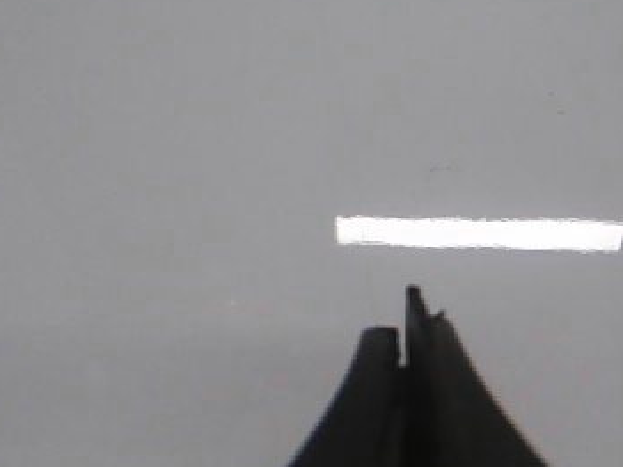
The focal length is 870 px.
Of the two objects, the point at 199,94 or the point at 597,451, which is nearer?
the point at 597,451

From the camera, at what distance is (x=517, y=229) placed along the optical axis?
32.9cm

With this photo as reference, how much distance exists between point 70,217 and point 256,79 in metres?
0.089

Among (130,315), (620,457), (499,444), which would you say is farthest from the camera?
(130,315)

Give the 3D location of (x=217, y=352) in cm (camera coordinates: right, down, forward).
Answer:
(-3.5, 4.4, 34.1)

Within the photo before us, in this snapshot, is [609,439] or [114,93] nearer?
[609,439]

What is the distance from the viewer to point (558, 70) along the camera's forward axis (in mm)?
330

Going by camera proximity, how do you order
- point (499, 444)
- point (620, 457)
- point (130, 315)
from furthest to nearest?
1. point (130, 315)
2. point (620, 457)
3. point (499, 444)

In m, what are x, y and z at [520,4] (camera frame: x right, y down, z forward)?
(0.083, -0.090, 0.334)

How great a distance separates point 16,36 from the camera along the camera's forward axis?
0.359m

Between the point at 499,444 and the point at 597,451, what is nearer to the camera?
the point at 499,444

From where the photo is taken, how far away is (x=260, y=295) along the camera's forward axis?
0.340 metres

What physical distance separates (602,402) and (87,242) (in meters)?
0.203

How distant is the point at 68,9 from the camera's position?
0.357 m

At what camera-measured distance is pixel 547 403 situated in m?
0.324

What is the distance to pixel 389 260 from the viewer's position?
13.16 inches

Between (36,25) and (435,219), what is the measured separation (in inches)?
6.99

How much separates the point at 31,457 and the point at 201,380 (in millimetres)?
68

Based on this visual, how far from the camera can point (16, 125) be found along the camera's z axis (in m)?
0.356

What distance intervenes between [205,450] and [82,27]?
171mm

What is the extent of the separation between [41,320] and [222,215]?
7.8 cm

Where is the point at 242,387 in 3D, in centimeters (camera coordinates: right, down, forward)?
(-2.5, 5.7, 33.9)

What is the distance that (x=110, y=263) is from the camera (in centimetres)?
34.8
